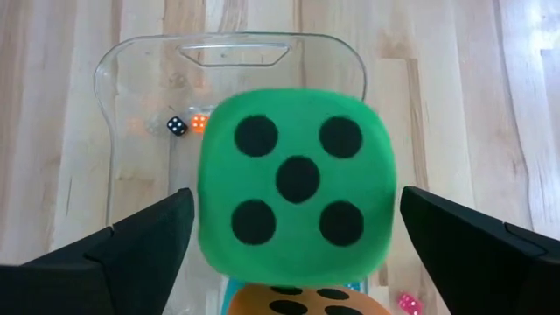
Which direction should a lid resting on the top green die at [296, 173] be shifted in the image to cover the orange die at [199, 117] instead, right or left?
Left.

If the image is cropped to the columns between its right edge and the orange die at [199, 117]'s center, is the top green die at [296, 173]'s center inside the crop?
Yes.

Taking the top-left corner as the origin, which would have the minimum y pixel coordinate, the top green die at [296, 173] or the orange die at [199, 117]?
The orange die.

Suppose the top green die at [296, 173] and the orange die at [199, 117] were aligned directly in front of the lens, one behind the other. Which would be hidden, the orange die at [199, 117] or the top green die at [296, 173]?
The orange die.

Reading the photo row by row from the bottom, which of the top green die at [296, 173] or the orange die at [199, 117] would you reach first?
The top green die.

